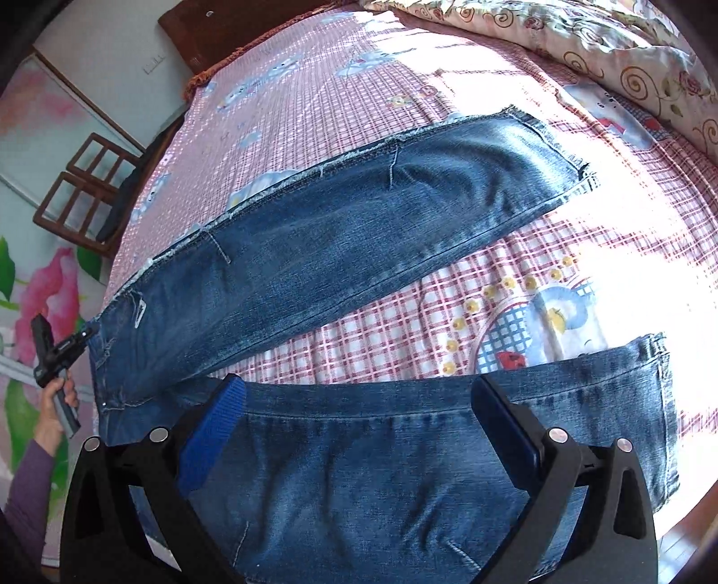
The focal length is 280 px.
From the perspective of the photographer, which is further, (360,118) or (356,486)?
(360,118)

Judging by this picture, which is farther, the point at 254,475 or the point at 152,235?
the point at 152,235

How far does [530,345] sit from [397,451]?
0.11m

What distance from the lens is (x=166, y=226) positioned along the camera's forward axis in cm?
41.8

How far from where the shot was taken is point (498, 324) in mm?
170

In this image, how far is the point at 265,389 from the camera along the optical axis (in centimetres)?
21.0

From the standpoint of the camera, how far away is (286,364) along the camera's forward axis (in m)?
0.22

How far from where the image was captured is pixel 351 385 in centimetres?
18.6

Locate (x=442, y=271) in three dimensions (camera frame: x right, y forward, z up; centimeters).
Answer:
(6.2, 19.9, 2.2)

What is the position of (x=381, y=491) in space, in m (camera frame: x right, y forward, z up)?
(0.015, 0.154, -0.127)

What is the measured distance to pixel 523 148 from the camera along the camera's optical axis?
0.685 feet

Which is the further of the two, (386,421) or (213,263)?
(213,263)

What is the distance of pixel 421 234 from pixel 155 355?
338 millimetres

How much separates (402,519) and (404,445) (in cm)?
5.7

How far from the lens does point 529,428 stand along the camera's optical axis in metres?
0.07

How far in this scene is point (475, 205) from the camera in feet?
0.66

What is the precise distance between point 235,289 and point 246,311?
0.04 meters

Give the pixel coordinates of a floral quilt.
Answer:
(584, 40)
